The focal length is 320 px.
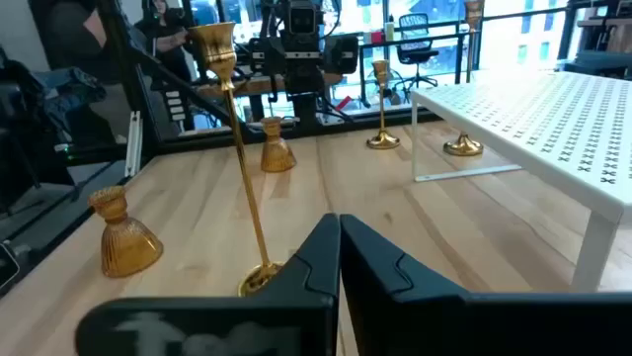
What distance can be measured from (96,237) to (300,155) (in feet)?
1.198

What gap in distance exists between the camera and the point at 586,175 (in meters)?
0.182

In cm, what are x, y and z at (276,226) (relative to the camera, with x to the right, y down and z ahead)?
(-4.9, 6.4, 42.1)

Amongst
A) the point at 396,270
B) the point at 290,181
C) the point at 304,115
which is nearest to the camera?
the point at 396,270

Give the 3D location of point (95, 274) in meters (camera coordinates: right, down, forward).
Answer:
(-0.257, 0.113, 0.372)

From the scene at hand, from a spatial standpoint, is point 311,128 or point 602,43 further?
point 602,43

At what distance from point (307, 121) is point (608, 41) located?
4.138 m

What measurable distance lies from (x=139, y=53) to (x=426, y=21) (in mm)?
3732

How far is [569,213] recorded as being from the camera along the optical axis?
0.373m

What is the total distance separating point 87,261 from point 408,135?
58.8 centimetres

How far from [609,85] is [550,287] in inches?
9.34

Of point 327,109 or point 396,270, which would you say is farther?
point 327,109

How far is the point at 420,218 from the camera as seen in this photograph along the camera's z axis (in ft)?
1.314

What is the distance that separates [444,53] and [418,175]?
3811 millimetres

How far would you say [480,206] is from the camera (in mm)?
410

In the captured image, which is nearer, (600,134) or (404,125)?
(600,134)

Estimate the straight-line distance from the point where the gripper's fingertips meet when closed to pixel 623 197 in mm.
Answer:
153

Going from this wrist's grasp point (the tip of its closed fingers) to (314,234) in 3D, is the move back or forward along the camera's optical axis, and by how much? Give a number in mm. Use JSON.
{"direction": "back", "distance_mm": 22}

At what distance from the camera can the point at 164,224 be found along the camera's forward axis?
45.7 centimetres

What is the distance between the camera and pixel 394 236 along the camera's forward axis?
0.373 m

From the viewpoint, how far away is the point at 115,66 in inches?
25.65

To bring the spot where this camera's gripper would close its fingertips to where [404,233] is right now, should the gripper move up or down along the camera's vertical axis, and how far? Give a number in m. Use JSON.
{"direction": "down", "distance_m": 0.047}

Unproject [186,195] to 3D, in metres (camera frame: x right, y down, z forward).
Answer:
(-0.215, 0.029, 0.536)

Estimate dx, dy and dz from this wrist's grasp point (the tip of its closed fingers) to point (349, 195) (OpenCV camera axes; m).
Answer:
(0.040, 0.007, 0.365)

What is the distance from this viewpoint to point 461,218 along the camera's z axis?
1.280 feet

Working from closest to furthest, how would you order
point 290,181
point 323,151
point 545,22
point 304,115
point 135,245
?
point 135,245, point 290,181, point 323,151, point 304,115, point 545,22

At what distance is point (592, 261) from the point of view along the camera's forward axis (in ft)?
0.618
